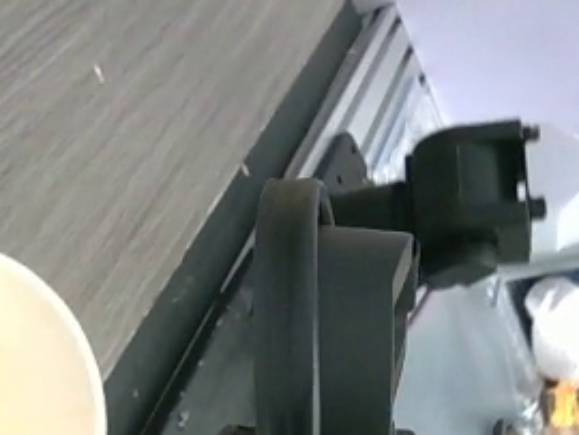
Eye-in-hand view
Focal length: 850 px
Q1. Between the spot at (69, 234) and the spot at (140, 69), how far is it?
1) 1.9 cm
2) 3.4 cm
3) 11.1 cm
4) 6.2 cm
A1. 3)

Q2. Next: the spot at (69, 234) or the spot at (185, 110), which is closer to the camera?
1) the spot at (69, 234)
2) the spot at (185, 110)
A2. 1)

Q3. If I'm looking through this camera, how far away is the spot at (24, 221)?
1) 73.8 cm
2) 36.0 cm
3) 25.1 cm
4) 51.5 cm
A3. 2)

Q4. What's the z-distance of the spot at (359, 215) from the camera?
1) 53.2 cm
2) 37.3 cm
A4. 1)

